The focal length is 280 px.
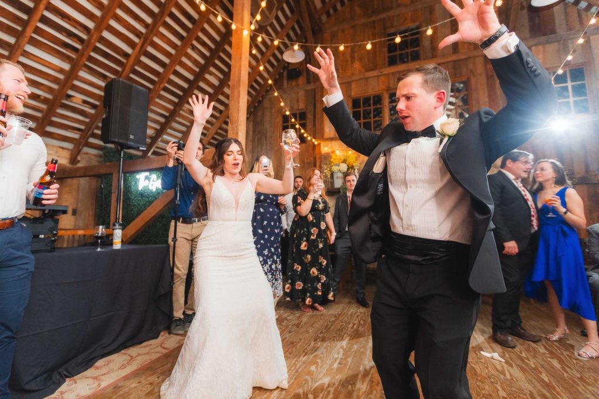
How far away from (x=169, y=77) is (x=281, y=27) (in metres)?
3.20

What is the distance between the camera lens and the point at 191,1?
204 inches

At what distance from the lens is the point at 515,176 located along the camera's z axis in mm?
2740

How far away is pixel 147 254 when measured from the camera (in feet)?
8.02

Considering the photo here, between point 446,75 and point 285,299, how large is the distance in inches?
132

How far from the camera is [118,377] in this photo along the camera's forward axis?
1.89m

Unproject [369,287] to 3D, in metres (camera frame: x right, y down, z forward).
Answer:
(1.17, 1.47, 4.62)

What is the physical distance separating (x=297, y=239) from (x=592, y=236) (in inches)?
112

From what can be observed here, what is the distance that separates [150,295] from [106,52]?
15.8ft

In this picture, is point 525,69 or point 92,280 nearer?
point 525,69

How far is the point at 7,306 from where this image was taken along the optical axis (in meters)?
1.35

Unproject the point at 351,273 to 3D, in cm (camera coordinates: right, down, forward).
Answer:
(94, 133, 502)

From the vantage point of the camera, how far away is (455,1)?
257 inches

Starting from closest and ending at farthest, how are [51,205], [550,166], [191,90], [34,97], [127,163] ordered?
[51,205]
[550,166]
[127,163]
[34,97]
[191,90]

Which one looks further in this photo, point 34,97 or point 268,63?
point 268,63

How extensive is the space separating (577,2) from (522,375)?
13.3ft

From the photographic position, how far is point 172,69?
19.0ft

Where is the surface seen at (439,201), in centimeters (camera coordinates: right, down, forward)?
(54, 1, 108)

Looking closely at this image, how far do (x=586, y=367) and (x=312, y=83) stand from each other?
7.47 meters

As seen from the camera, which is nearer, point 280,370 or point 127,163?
point 280,370

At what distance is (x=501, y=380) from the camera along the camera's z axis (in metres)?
1.89

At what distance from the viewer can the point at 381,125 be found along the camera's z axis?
6.72 metres

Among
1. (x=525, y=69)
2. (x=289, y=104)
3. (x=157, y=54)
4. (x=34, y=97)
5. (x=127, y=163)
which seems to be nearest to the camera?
(x=525, y=69)
